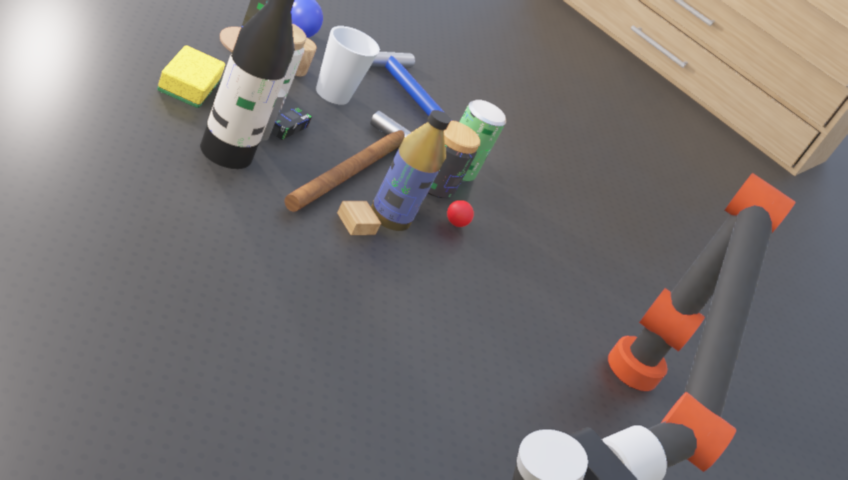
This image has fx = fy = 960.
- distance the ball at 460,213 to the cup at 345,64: 0.32 meters.
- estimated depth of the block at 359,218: 1.33 meters.
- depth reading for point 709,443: 1.03 meters.
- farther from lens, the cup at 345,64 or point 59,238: The cup at 345,64.
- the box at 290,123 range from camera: 1.45 meters.
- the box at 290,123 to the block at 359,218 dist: 0.22 meters.
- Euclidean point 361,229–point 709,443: 0.55 meters.
